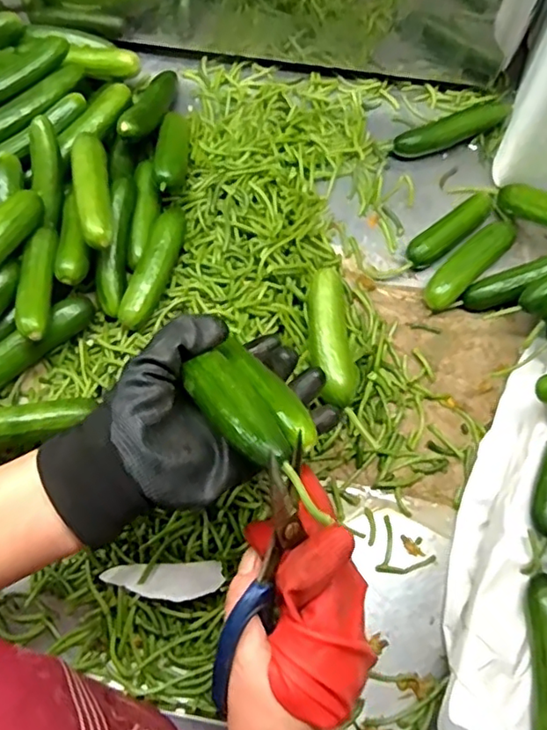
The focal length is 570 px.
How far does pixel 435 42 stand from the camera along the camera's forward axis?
0.566 meters

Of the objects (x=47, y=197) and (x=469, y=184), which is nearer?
(x=47, y=197)

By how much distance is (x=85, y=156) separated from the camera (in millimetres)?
466

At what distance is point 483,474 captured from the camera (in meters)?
0.467

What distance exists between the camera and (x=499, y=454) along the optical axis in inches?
18.61

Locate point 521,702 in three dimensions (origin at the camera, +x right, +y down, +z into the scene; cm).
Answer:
(16.0, 21.8, 38.8)

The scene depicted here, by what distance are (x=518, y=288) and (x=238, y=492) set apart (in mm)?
289

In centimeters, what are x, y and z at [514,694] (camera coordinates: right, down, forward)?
(15.7, 21.4, 39.0)

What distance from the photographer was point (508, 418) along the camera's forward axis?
19.00 inches

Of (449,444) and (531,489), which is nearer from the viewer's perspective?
(531,489)

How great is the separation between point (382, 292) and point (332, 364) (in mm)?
110

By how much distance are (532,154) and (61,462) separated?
45.8cm

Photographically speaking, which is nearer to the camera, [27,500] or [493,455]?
[27,500]

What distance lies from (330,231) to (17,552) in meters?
0.378

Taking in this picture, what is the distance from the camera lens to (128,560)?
41.5 centimetres

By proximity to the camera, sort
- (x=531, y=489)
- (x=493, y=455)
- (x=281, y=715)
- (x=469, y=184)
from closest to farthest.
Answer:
(x=281, y=715)
(x=531, y=489)
(x=493, y=455)
(x=469, y=184)

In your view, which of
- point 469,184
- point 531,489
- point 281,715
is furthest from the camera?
point 469,184

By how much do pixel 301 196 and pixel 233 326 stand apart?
14.8 centimetres

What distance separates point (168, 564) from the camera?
406 mm

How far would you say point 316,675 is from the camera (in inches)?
11.29

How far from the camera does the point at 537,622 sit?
0.387 metres

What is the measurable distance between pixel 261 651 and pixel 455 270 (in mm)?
343

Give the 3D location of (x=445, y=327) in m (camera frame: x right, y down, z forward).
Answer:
(0.151, -0.034, 0.511)
